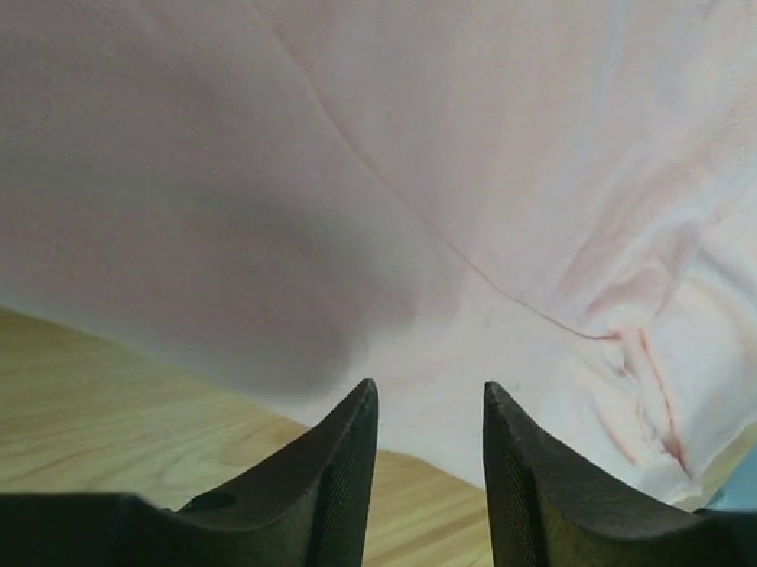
By how much, and which way, is the pink cloth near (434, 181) off to the side of the gripper, in cm? Return JSON. Positive means right.
Answer:
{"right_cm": 0.1}
tcp to the pink cloth along the approach axis, how far
In cm, please. Return JSON.
Answer:
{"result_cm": 4.3}
